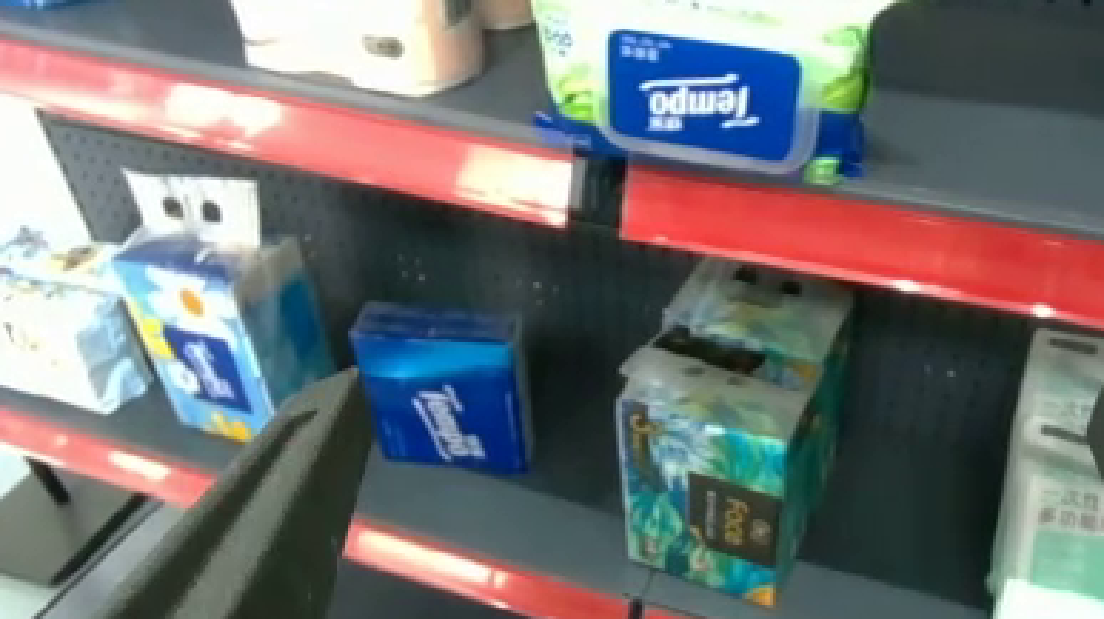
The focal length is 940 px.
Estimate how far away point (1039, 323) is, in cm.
78.4
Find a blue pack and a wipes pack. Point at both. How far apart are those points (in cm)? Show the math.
Blue pack: pixel (443, 366), depth: about 78.2 cm
Wipes pack: pixel (703, 47), depth: about 42.7 cm
Gap across the image: about 23.2 cm
Depth gap = 78.2 - 42.7 = 35.5 cm
Total distance = sqrt(gap across the image^2 + depth gap^2) = sqrt(23.2^2 + 35.5^2) = 42.4 cm
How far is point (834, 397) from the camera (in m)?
0.76
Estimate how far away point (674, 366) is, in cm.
65.8
